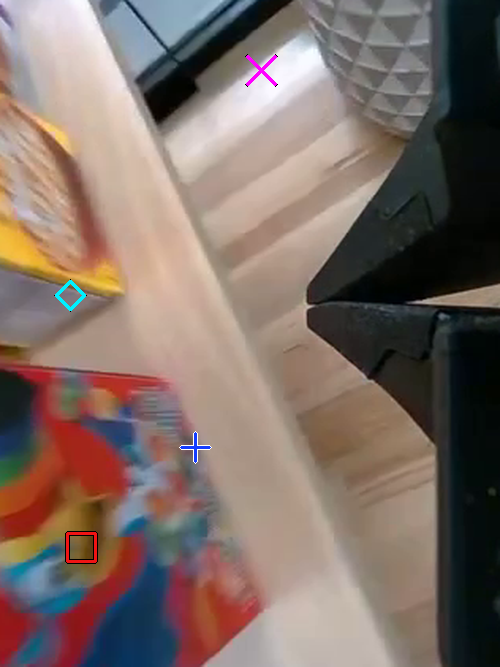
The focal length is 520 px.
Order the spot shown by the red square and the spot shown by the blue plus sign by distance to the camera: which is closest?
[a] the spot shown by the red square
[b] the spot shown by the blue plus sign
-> [a]
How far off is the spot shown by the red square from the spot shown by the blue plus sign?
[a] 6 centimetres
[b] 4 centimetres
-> [a]
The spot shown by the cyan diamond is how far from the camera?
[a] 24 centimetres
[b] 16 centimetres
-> [b]
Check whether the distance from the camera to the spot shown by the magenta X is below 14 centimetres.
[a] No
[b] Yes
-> [a]
